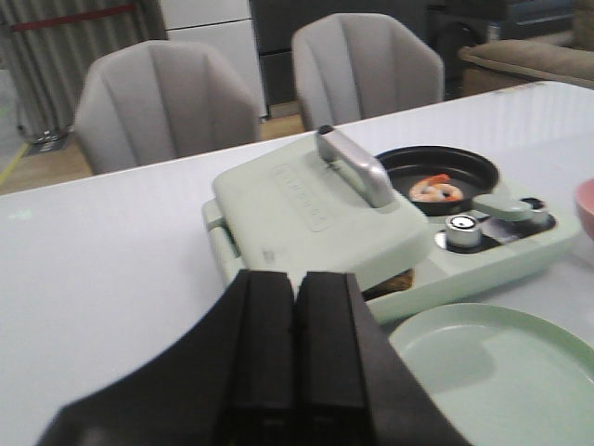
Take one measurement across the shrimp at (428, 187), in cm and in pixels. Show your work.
Physical size ~ 5.5 cm
Endpoints: (411, 187), (458, 187)
Size in the image = 458 - 411 = 47 px
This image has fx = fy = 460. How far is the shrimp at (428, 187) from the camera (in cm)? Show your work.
Depth = focal length * physical size / size in the image = 460 * 5.5 / 47 = 53.8 cm
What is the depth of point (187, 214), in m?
0.702
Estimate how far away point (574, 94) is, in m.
1.011
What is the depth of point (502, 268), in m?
0.444
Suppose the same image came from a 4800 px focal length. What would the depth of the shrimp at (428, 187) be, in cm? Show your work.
Depth = focal length * physical size / size in the image = 4800 * 5.5 / 47 = 561.7 cm
